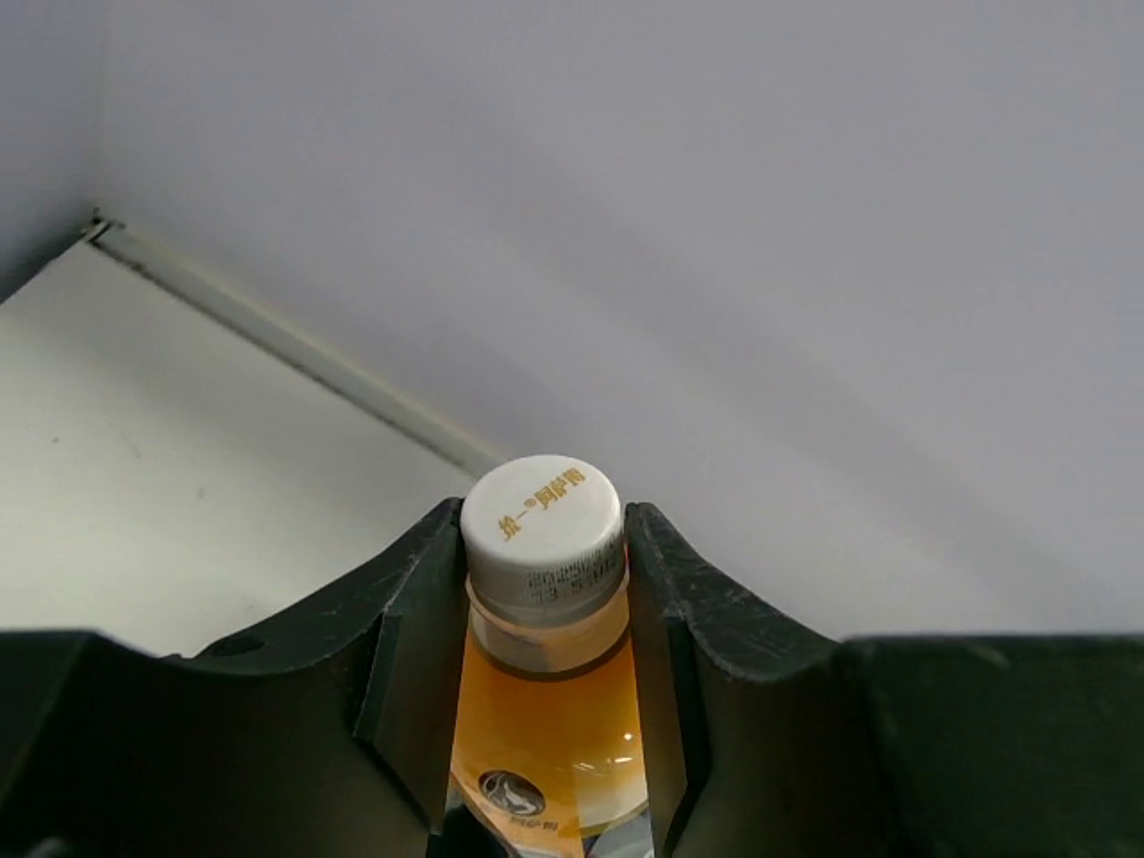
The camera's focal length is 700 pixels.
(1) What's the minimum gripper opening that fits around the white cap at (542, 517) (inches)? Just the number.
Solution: 1.1
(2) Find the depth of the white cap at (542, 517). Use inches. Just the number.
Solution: 5.0
